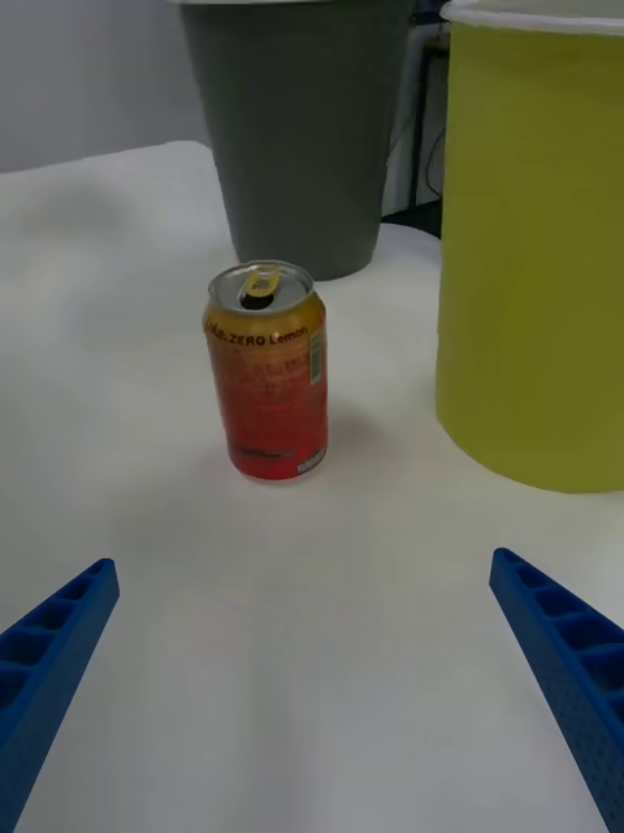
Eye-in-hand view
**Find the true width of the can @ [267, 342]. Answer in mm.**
61

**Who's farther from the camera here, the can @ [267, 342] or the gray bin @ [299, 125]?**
gray bin

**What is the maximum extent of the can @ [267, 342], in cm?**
12.9

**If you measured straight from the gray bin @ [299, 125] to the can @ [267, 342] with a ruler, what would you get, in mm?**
272

